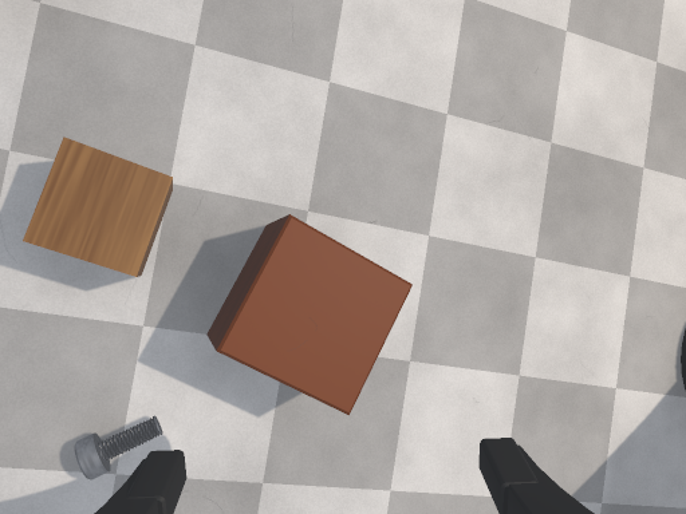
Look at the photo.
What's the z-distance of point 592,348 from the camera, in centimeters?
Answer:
28.4 cm
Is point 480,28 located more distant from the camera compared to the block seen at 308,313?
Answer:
Yes
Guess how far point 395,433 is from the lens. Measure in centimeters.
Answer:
25.2 cm
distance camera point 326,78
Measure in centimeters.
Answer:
24.6 cm
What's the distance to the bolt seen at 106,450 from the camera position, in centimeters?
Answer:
20.8 cm
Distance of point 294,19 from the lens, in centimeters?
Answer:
24.2 cm
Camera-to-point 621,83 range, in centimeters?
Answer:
29.2 cm
